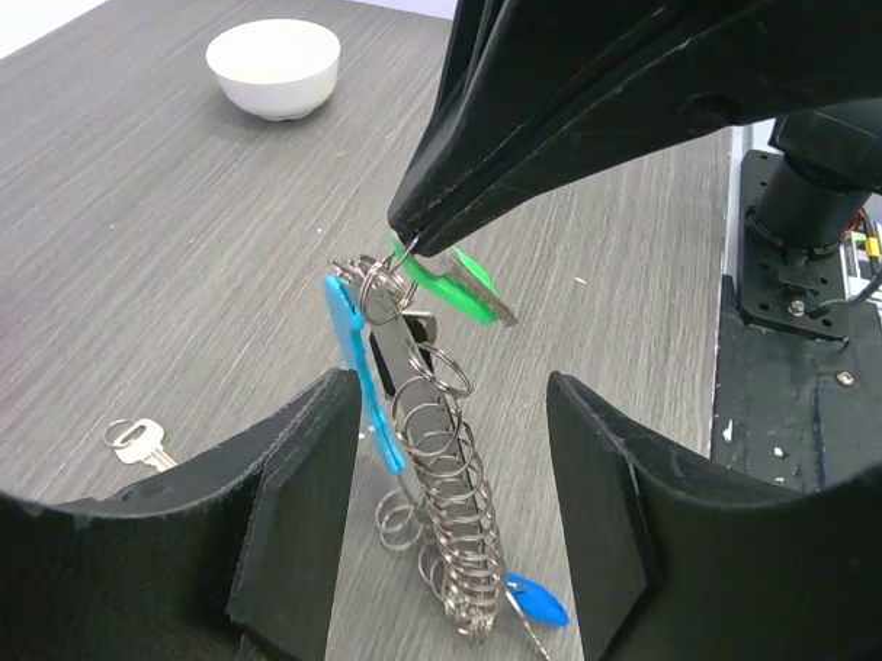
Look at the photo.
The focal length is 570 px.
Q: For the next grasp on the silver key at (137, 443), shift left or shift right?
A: left
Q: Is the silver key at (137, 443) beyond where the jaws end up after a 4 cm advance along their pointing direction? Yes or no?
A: Yes.
